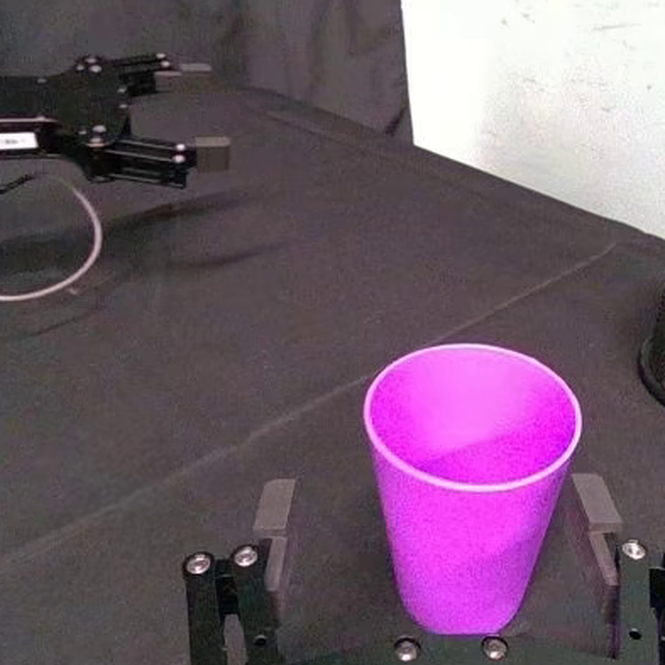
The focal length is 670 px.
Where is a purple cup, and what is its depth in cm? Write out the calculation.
Pixel: (474, 427)
Edges: (458, 345), (511, 616)
Span in the image = sqrt((511 - 458)^2 + (616 - 345)^2) = 276 px
Physical span: about 9.0 cm
Distance from the camera = focal length * physical span / span in the image = 670 * 9.0 / 276 = 21.8 cm
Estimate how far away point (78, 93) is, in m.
0.369
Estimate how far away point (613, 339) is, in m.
0.369
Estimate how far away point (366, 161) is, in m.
0.625
